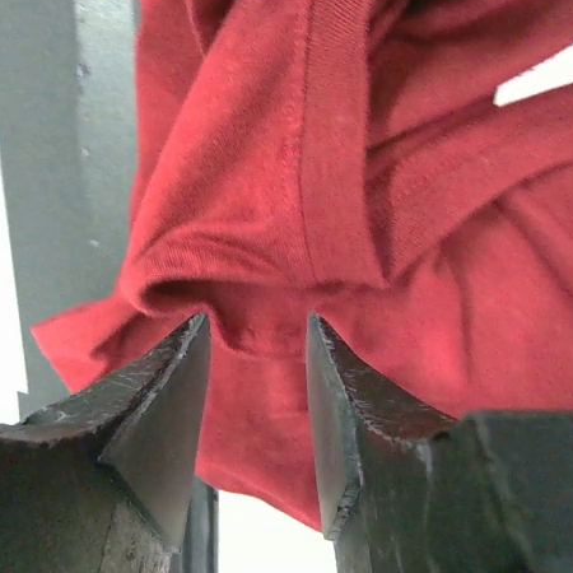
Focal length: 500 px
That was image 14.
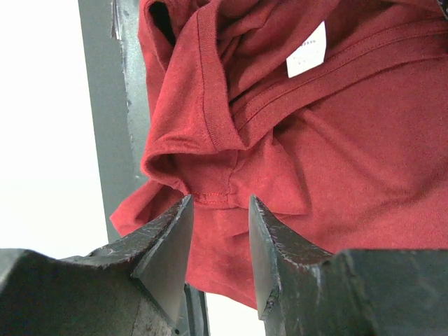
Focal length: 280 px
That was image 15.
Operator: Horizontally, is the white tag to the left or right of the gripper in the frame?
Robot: right
